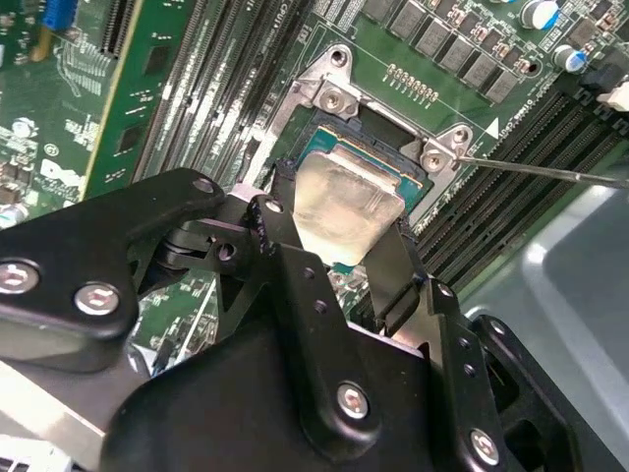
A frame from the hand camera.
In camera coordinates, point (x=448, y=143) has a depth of 151 mm.
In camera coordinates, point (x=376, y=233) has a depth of 152 mm.
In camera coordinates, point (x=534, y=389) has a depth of 94 mm.
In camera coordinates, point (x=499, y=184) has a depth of 160 mm.
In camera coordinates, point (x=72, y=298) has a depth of 58 mm.
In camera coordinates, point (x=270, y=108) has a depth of 145 mm.
